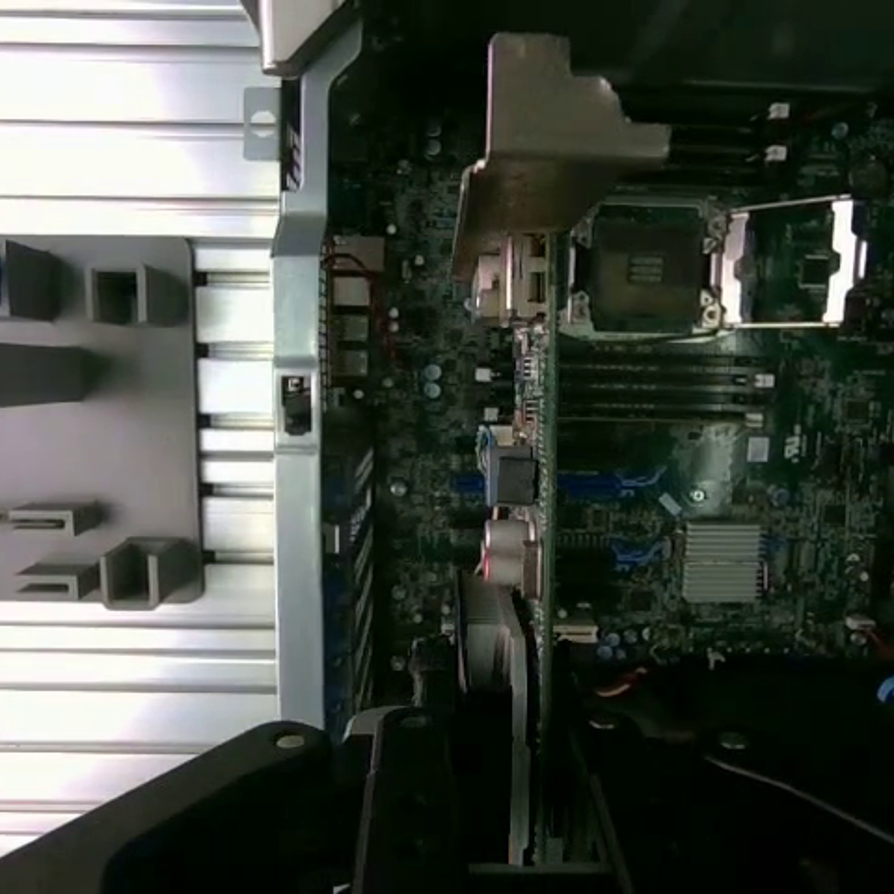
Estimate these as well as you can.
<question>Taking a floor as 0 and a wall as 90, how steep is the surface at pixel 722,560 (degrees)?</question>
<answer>2</answer>
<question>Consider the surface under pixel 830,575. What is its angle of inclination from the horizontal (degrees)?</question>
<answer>1</answer>
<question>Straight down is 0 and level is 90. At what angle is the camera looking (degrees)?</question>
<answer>7</answer>
